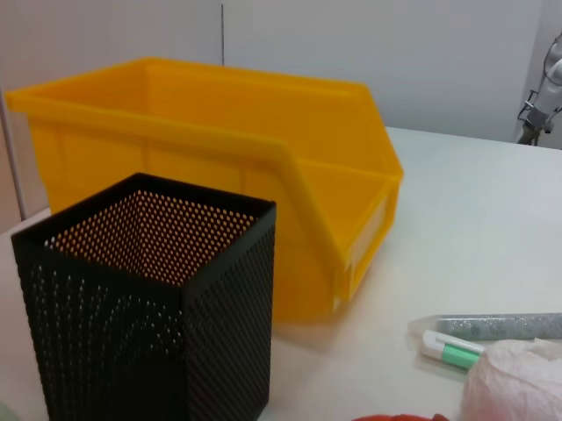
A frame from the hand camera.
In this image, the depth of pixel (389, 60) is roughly 28 in.
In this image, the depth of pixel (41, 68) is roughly 17 in.
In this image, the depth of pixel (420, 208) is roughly 19 in.
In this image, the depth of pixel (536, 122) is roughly 68 in.
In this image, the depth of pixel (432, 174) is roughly 21 in.
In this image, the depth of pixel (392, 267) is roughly 15 in.
